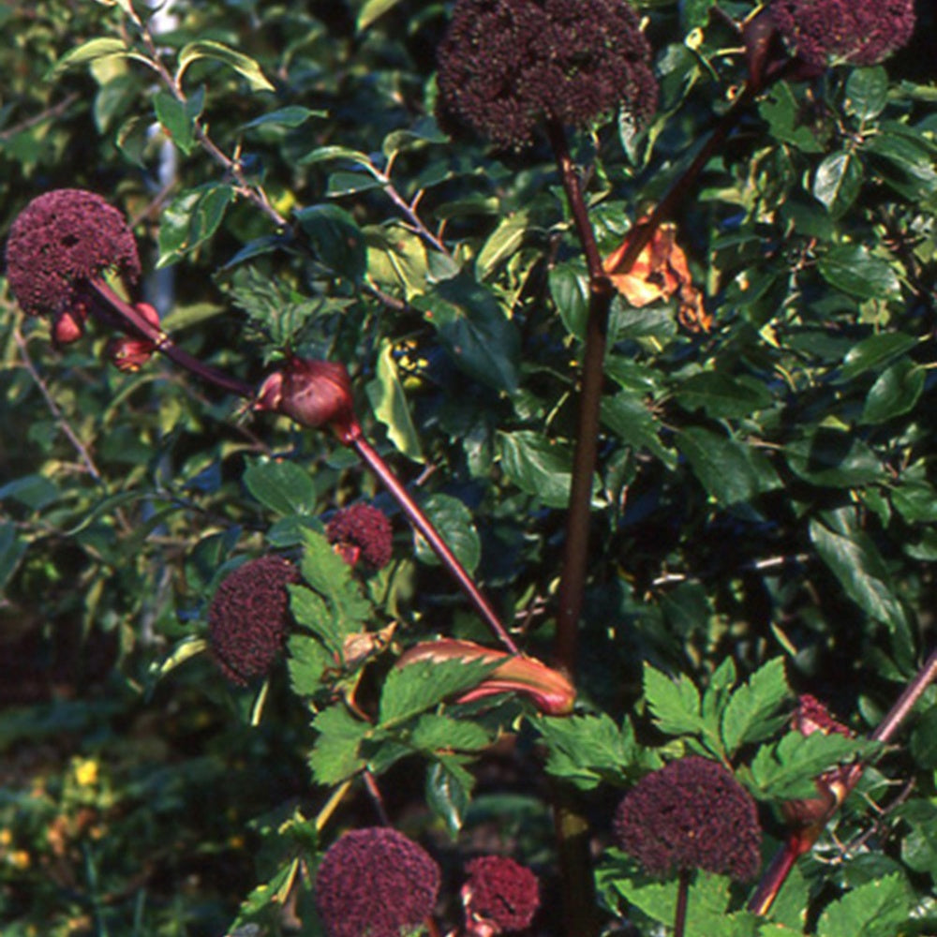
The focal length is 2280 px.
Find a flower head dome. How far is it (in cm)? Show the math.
Position in the image: (691, 821)
Edges: (619, 808), (760, 834)
Size in the image = √((760 - 619)² + (834 - 808)²) = 143 px
True size ≈ 8.7 cm
Distance = focal length × true size / size in the image = 2280 × 8.7 / 143 = 138.7 cm
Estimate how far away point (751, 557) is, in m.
2.134
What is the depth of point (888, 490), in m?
1.948
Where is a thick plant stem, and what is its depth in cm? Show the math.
Position in the image: (595, 362)
Edges: (557, 661), (745, 90)
Size in the image = √((745 - 557)² + (661 - 90)²) = 601 px
True size ≈ 41.9 cm
Distance = focal length × true size / size in the image = 2280 × 41.9 / 601 = 159.0 cm
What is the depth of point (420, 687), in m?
1.493
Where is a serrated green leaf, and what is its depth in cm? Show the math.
Position in the image: (427, 686)
Edges: (380, 705), (498, 661)
Size in the image = √((498 - 380)² + (705 - 661)²) = 126 px
True size ≈ 8.3 cm
Distance = focal length × true size / size in the image = 2280 × 8.3 / 126 = 150.2 cm
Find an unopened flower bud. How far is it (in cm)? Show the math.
Position in the image: (312, 395)
Edges: (266, 379), (353, 411)
Size in the image = √((353 - 266)² + (411 - 379)²) = 93 px
True size ≈ 6.5 cm
Distance = focal length × true size / size in the image = 2280 × 6.5 / 93 = 159.4 cm
